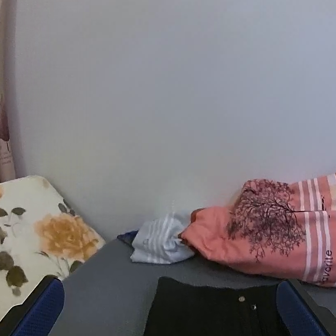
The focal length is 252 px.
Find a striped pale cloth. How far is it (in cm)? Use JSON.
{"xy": [162, 240], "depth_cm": 56.6}
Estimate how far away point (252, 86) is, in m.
0.52
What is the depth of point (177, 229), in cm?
58.1
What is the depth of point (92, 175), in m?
0.75
